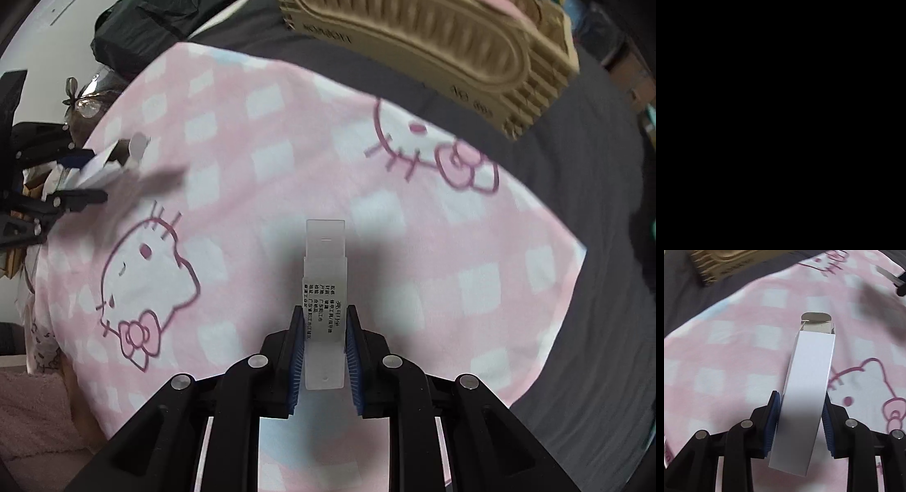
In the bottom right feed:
Q1. Can I get the width of the long white cardboard box located at 808,380? Round it. Say it as you would aloud.
A1. Three centimetres

Q2. Pick the nearer of the long white cardboard box located at 808,380 and the dark grey bedcover located at 677,290.
A2. The long white cardboard box

